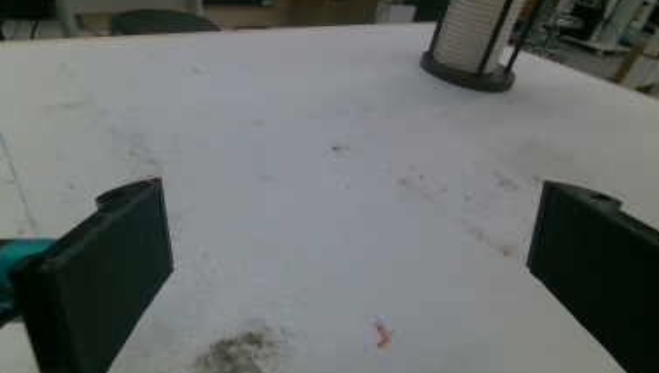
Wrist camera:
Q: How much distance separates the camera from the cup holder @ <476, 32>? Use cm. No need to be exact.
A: 40 cm, roughly.
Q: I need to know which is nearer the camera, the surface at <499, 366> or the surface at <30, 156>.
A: The surface at <499, 366> is in front.
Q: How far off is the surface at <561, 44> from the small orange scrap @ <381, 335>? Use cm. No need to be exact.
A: I get 467 cm.
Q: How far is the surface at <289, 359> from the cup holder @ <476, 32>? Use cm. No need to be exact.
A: Around 38 cm, point to point.
